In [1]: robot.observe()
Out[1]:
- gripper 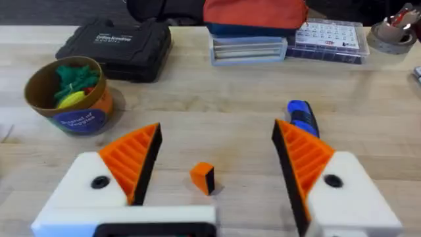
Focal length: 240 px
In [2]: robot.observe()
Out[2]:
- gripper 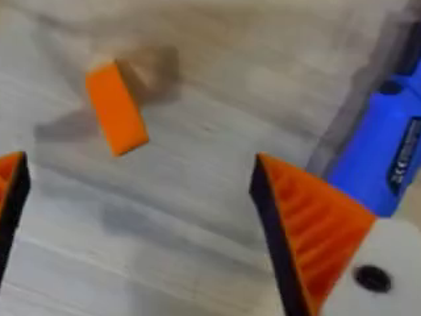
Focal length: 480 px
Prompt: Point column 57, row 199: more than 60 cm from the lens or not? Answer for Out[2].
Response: no

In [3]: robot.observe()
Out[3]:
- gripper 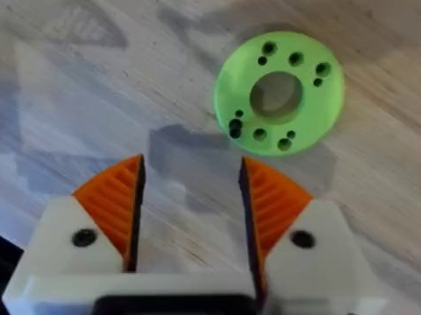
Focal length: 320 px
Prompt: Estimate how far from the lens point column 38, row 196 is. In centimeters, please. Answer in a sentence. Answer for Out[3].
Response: Along the camera's viewing axis, point column 38, row 196 is 30.3 cm out.

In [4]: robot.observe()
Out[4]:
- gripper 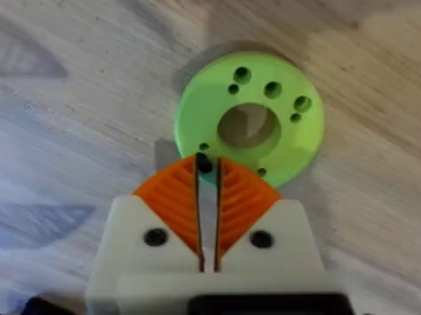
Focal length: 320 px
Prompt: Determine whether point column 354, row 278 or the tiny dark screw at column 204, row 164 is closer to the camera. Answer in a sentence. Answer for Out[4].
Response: When point column 354, row 278 and the tiny dark screw at column 204, row 164 are compared by distance to the camera, the closer is the tiny dark screw at column 204, row 164.

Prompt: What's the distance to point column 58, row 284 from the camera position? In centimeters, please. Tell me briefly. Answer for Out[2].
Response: Point column 58, row 284 is at a depth of 34.2 cm.

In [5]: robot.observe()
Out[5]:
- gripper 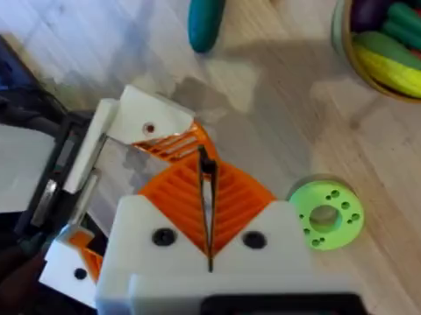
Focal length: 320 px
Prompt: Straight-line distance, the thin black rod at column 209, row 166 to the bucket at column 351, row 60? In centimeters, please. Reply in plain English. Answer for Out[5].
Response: Straight-line distance, the thin black rod at column 209, row 166 to the bucket at column 351, row 60: 16.7 cm.

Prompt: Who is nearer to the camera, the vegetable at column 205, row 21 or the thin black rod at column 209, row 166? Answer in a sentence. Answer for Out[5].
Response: Weighing the vegetable at column 205, row 21 against the thin black rod at column 209, row 166 for camera distance, the nearer is the thin black rod.

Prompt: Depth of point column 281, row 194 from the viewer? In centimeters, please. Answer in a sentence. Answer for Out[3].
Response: The range from the camera to point column 281, row 194 is 17.5 cm.

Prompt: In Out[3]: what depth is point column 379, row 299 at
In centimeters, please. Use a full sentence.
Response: The camera's distance to point column 379, row 299 comes out to 12.6 cm.

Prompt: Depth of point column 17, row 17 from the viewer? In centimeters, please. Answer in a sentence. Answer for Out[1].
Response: Point column 17, row 17 lies at roughly 250.2 cm from the camera.

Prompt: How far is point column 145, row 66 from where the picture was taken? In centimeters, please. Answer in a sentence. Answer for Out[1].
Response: The distance from the camera to point column 145, row 66 is 52.8 cm.

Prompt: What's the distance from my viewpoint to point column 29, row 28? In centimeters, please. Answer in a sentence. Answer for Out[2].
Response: The distance between the lens and point column 29, row 28 is 29.2 cm.

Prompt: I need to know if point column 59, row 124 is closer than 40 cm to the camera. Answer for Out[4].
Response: yes

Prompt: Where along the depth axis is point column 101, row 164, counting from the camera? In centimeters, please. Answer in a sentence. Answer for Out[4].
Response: The distance from the camera to point column 101, row 164 is 22.3 cm.

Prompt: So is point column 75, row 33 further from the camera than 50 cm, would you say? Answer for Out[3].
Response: no

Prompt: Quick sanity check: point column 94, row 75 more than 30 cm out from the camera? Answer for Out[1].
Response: yes

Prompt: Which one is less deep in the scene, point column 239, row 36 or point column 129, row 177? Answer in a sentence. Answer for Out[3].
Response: Comparing point column 239, row 36 and point column 129, row 177, the smaller distance from the camera belongs to point column 129, row 177.

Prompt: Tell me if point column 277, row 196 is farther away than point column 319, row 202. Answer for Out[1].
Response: yes

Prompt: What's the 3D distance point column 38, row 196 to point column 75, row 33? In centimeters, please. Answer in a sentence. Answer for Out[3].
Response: The direct distance between point column 38, row 196 and point column 75, row 33 works out to 16.2 cm.

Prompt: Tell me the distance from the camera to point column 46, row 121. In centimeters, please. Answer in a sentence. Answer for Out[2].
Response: The camera sees point column 46, row 121 at a depth of 30.9 cm.

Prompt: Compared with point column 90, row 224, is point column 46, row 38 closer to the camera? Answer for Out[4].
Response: yes

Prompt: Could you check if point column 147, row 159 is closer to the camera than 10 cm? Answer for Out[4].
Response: no

